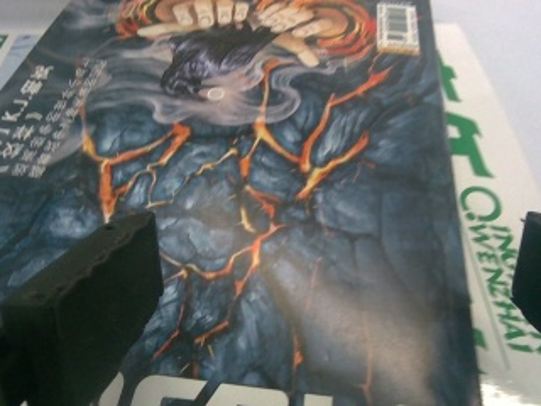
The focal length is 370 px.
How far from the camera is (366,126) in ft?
0.47

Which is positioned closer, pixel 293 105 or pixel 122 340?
pixel 122 340

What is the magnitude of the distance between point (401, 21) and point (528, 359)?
0.16 meters

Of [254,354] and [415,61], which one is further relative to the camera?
[415,61]

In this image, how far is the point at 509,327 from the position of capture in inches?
4.26

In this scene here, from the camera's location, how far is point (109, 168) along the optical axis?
5.42 inches

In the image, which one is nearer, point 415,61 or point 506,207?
point 506,207

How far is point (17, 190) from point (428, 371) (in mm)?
145

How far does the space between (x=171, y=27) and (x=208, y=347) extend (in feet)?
0.48

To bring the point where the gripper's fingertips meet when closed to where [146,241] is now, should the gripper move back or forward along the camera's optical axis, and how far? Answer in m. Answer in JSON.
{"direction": "back", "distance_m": 0.028}

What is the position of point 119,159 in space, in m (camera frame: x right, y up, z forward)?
(-0.055, 0.016, 0.140)

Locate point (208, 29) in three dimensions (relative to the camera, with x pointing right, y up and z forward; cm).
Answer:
(-2.9, 8.2, 17.7)

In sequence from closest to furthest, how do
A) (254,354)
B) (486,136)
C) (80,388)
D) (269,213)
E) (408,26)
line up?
(80,388)
(254,354)
(269,213)
(486,136)
(408,26)

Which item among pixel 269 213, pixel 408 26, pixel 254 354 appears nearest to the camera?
pixel 254 354

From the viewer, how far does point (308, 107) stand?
14.9cm

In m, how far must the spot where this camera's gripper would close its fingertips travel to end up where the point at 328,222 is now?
0.01

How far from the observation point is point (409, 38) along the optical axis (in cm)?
17.0

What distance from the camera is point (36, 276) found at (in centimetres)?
6.5

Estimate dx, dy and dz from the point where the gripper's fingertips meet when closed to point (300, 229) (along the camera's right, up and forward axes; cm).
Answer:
(-0.9, -0.2, 1.0)

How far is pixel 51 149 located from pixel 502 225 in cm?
16.9

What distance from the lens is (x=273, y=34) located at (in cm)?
17.4

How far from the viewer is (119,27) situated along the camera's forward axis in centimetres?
18.0

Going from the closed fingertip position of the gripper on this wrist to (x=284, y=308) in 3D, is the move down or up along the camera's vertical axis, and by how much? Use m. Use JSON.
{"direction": "down", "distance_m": 0.025}

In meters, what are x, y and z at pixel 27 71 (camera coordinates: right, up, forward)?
(-0.103, 0.056, 0.166)

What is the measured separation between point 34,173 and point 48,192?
0.01 metres

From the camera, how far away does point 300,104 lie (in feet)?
0.49

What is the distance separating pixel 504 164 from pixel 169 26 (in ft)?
0.54
